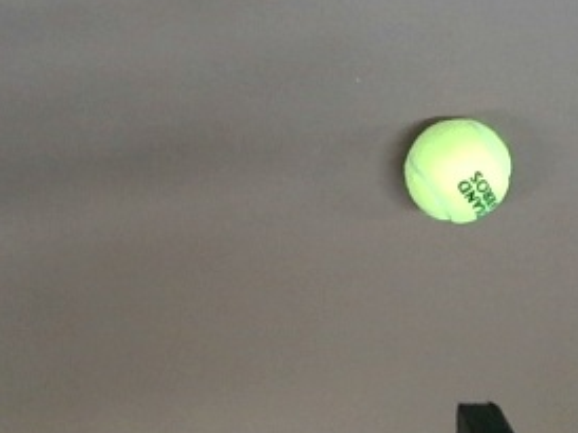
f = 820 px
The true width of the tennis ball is seven centimetres.
